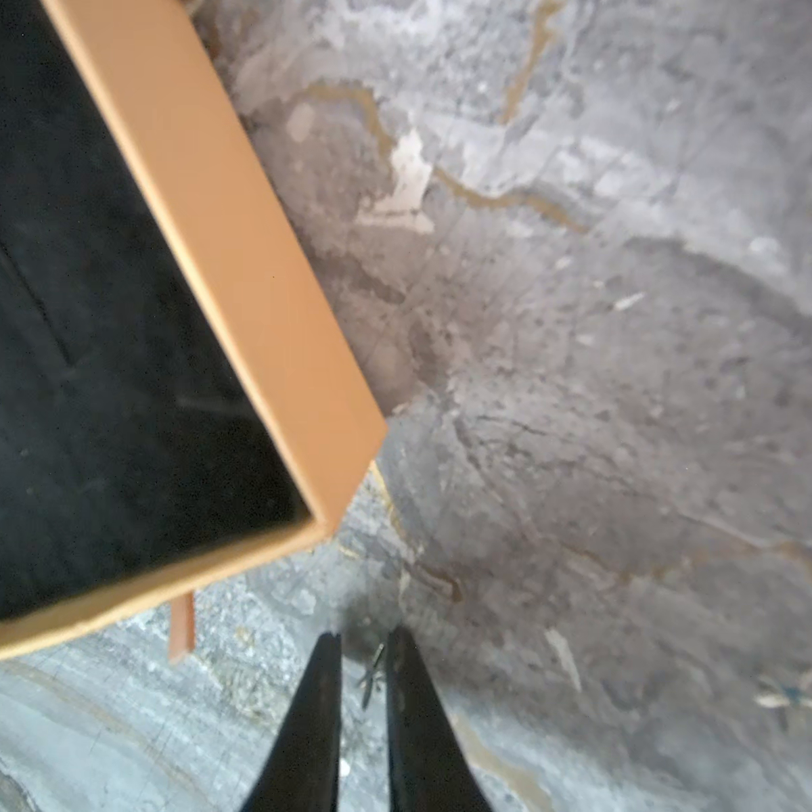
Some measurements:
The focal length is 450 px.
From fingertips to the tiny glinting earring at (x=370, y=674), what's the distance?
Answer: 0.9 centimeters
